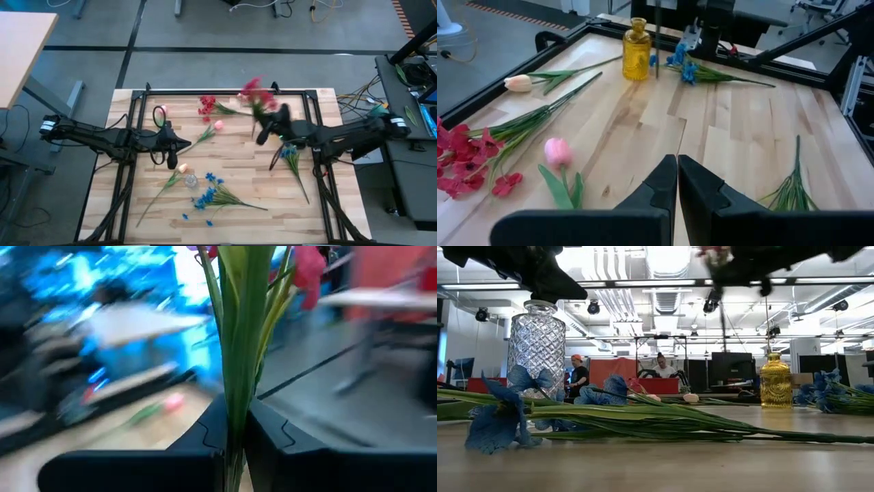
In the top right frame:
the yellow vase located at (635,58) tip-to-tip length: 13 cm
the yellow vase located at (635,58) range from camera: 49 cm
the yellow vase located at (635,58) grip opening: 6 cm
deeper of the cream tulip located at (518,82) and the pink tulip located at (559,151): the cream tulip
